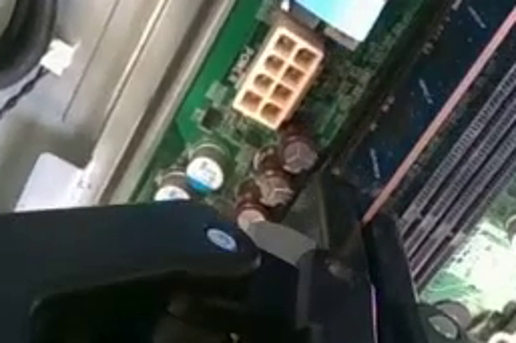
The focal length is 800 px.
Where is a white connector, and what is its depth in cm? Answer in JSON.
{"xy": [278, 77], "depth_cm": 14.9}
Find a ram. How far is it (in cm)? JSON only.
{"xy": [476, 53], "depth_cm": 13.2}
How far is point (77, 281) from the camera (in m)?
0.086
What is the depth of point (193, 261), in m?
0.102
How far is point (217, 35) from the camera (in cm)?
15.7
